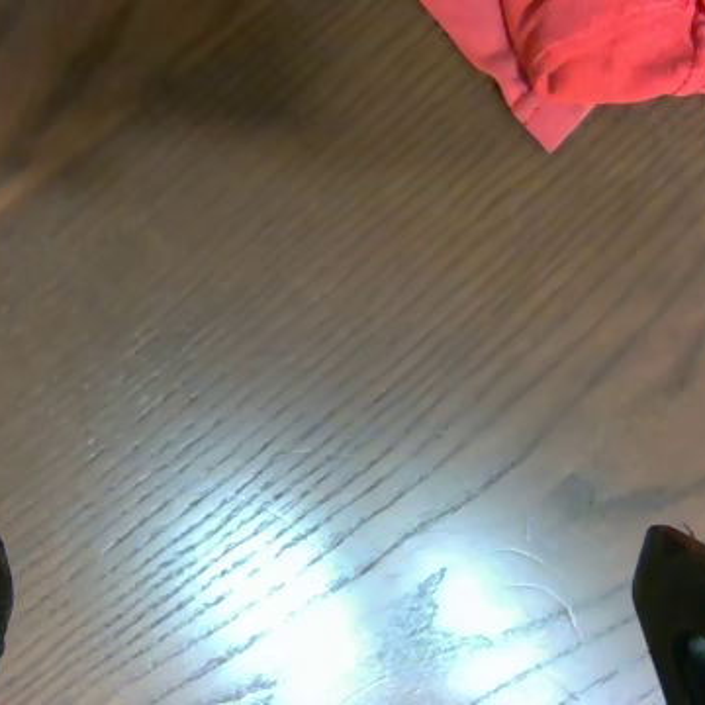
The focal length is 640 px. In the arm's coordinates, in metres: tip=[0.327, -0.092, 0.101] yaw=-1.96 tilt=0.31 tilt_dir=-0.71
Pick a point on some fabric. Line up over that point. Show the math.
Fabric: at (578, 55)
Spot straight below the gripper: (283, 410)
Offset right in the picture ≈ 0.086 m
Offset up in the picture ≈ 0.109 m
Picture right, in the arm's axes = (cos(yaw), sin(yaw)) = (cos(-1.96), sin(-1.96)) = (-0.379, -0.925)
Picture up, in the arm's axes = (-sin(yaw), cos(yaw)) = (0.925, -0.379)
Move = offset right × picture right + offset up × picture up = 0.086 × (-0.379, -0.925) + 0.109 × (0.925, -0.379) = (0.068, -0.121) m
Target = tip + move = (0.327, -0.092) + (0.068, -0.121) = (0.395, -0.213) m
Distance to move = √(0.068² + (-0.121)²) = 0.139 m
Already lined up (within 0.02 m)? 0.139 ≥ 0.02, so no
